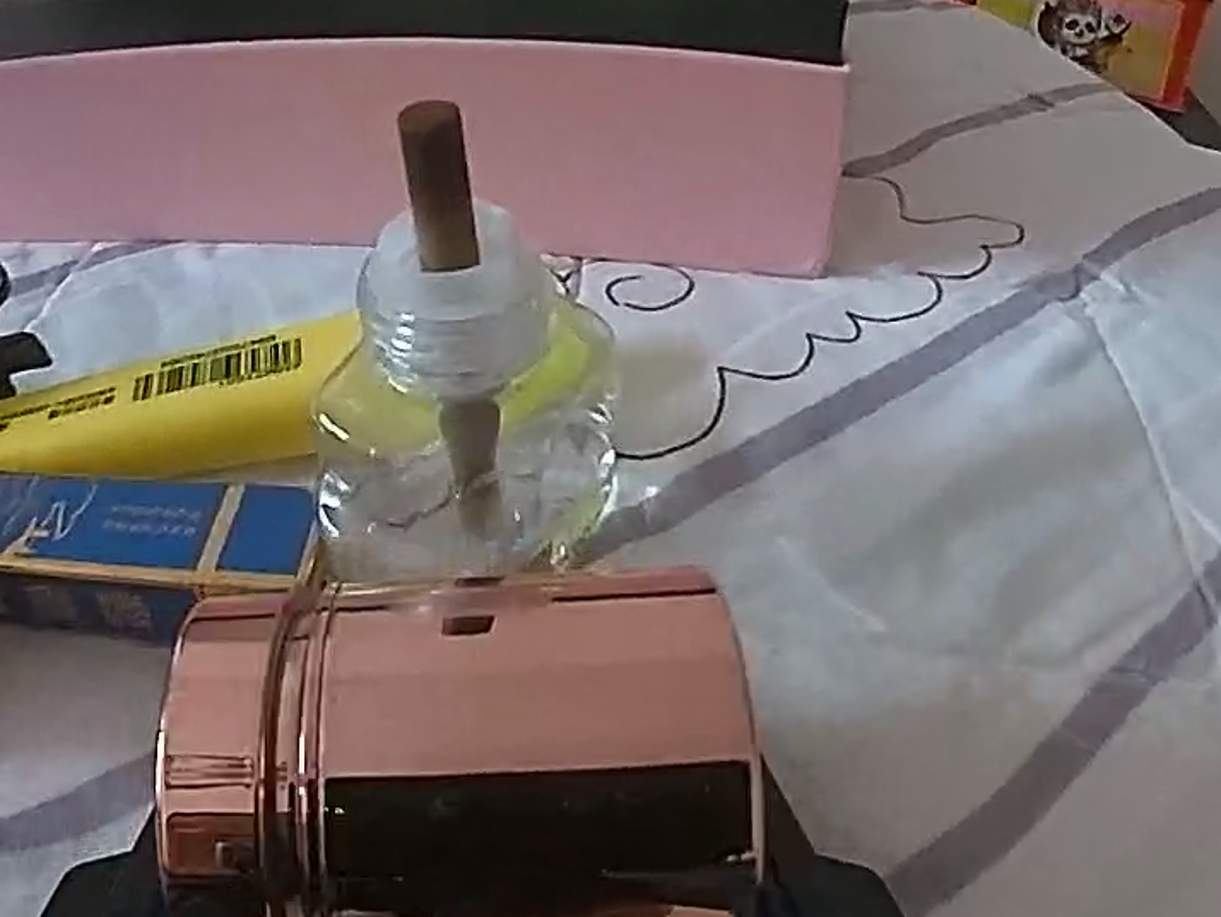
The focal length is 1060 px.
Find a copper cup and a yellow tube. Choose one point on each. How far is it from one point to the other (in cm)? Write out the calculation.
Copper cup: pixel (423, 798), depth ≈ 8.9 cm
Yellow tube: pixel (233, 404), depth ≈ 16.3 cm
Gap across the image ≈ 5.3 cm
Depth gap = 16.3 − 8.9 = 7.4 cm
Straight-line distance = √(gap across the image² + depth gap²) = √(5.3² + 7.4²) = 9.1 cm
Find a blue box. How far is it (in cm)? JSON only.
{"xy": [120, 558], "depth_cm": 14.2}
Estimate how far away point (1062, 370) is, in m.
0.175
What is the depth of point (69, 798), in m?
0.128
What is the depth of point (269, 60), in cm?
18.8
